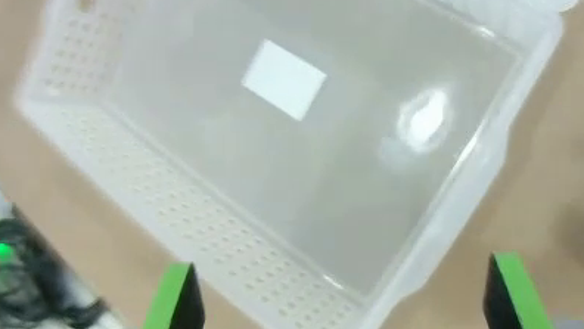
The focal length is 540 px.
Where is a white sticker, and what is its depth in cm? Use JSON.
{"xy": [286, 81], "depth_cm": 34.7}
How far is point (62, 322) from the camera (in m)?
0.578
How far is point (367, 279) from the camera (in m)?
0.324
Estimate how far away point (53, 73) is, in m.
0.347
